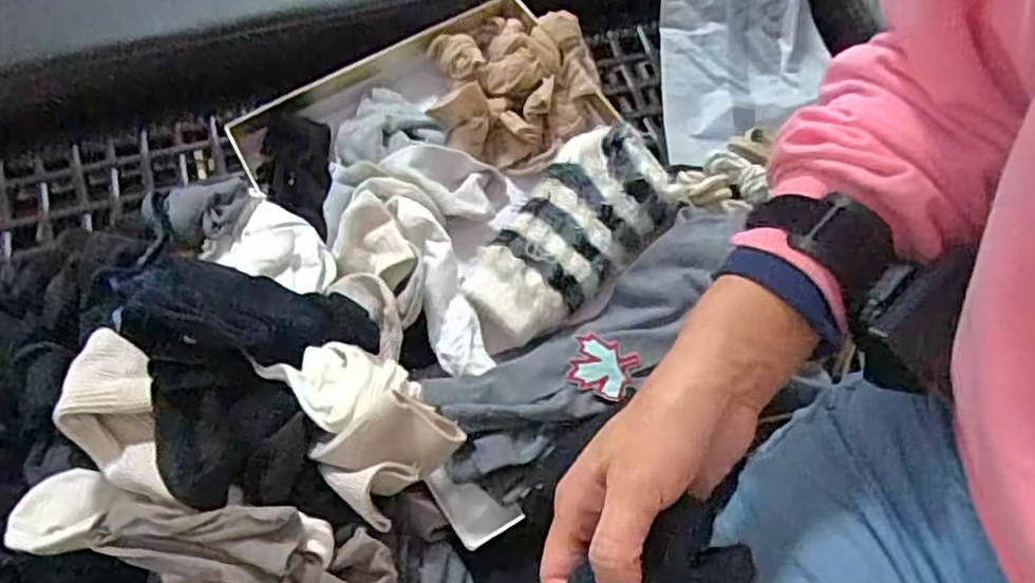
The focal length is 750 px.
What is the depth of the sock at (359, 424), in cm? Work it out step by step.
Opposite edges: (248, 356), (380, 495)
Real size ≈ 11.1 cm
Size in pixels = √((380 − 248)² + (495 − 356)²) = 192 px
Distance = focal length × real size ÷ size in pixels = 750 × 11.1 ÷ 192 = 43.4 cm
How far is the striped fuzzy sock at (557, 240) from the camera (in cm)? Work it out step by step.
Opposite edges: (479, 320), (650, 151)
Real size ≈ 17.6 cm
Size in pixels = √((650 − 479)² + (320 − 151)²) = 240 px
Distance = focal length × real size ÷ size in pixels = 750 × 17.6 ÷ 240 = 55.0 cm
